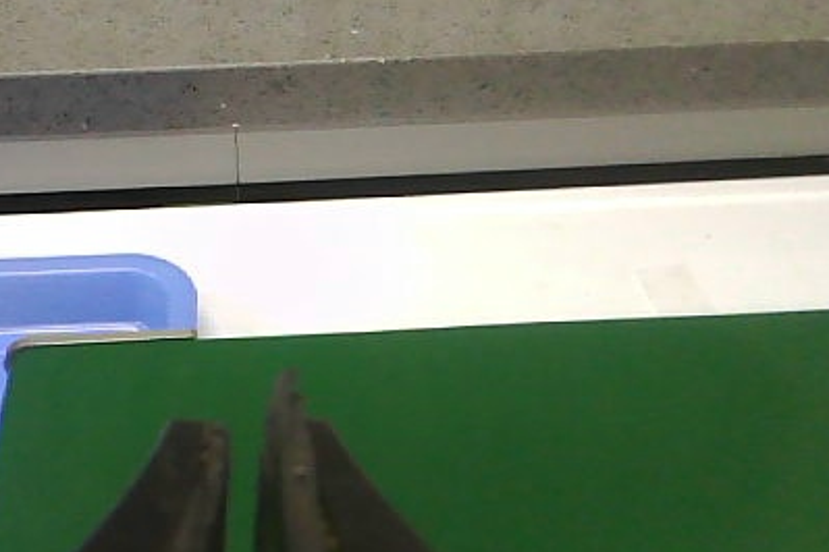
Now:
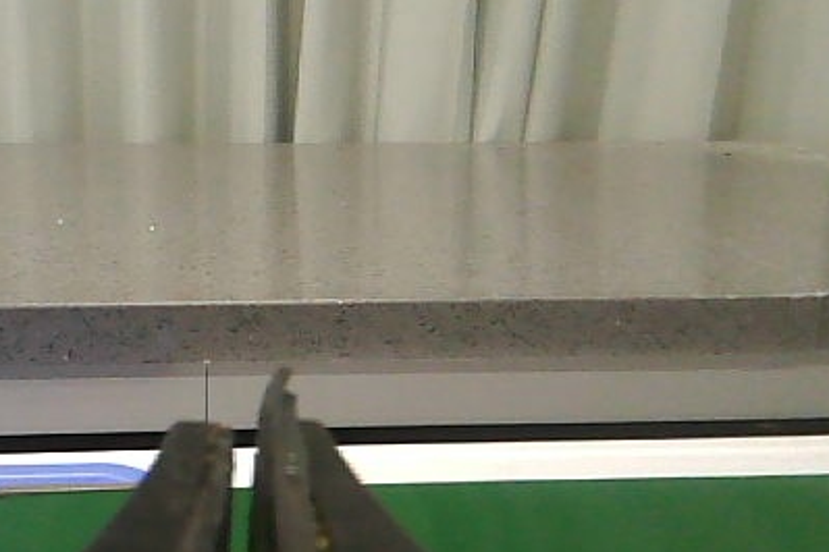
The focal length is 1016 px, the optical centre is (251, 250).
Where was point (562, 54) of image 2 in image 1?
out of view
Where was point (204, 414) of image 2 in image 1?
[236, 177]
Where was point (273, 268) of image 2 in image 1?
[307, 0]
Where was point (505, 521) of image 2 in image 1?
[551, 376]
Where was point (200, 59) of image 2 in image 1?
out of view
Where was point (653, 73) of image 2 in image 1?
out of view
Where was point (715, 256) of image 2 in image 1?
out of view
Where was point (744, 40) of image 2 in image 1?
out of view
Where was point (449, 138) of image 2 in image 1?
out of view
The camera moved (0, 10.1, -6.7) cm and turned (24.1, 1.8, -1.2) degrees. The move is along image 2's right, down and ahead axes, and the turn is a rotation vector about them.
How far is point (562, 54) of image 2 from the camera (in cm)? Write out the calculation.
Same point in image 1: out of view, so can't triangulate
Depth by eye ≈ 121.6 cm
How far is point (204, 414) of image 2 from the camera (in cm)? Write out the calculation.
Same point in image 1: (236, 177)
Lens distortion: small
Without the rotation = (236, 177) rotated by (-24.1, -1.8, 1.2) degrees = (199, 619)
Parallax in y = 619 - 414 = 205 px
Pixels from centre = 619 - 250 = 369 px
Depth = (focal length * move down - pixels from centre * move ahead) / parallax = (1016 * 10.1 - 369 * (-6.7)) / 205 = (10261.6 - (-2472.3)) / 205 = 12733.9 / 205 = 62.1 cm
